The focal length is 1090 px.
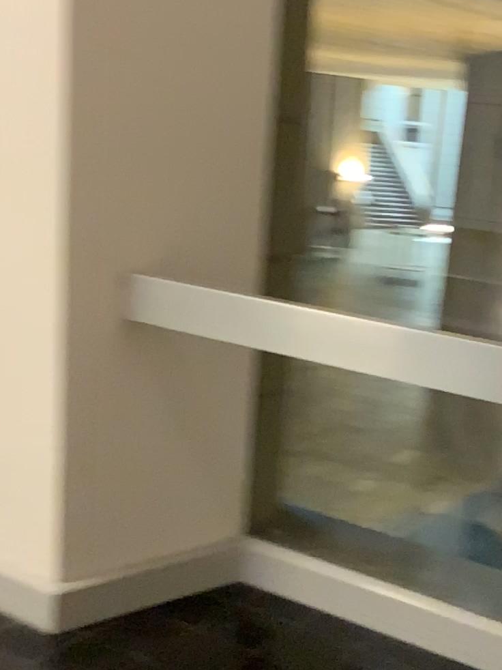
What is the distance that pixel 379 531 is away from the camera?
3.32 metres

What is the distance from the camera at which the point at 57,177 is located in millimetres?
2692

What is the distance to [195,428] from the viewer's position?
310 centimetres

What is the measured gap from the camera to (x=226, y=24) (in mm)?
2886

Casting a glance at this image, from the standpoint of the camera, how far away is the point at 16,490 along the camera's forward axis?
294cm

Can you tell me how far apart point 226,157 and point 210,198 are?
12 centimetres

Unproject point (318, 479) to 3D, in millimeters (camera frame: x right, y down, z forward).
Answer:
(221, 478, 3556)

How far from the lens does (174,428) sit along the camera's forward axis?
10.0 feet

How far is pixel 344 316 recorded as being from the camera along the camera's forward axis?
2520 millimetres

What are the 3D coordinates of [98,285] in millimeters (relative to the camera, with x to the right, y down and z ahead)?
(-387, -125, 2821)

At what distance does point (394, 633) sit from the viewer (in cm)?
290

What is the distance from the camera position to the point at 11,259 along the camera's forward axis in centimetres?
283

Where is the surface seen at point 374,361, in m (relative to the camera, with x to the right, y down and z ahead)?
(0.28, 0.06, 2.41)
